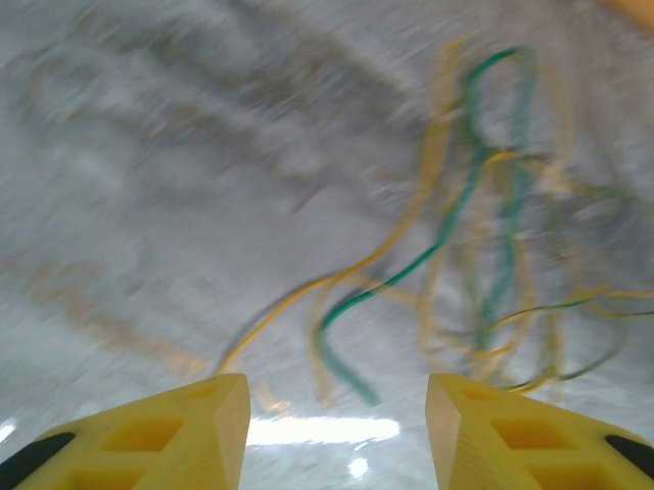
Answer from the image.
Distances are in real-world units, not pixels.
Determine the distance from the spot at (x=576, y=82) to the spot at (x=196, y=89).
184 mm
What distance separates the spot at (x=576, y=82) from the camera?
201 mm
Camera distance of the spot at (x=126, y=137)?
132 mm
If I'm looking through this camera, how far away is the spot at (x=313, y=163)?
156 mm
Camera distance of the spot at (x=192, y=355)?
144 mm
camera to the spot at (x=196, y=89) distance pls
139 mm
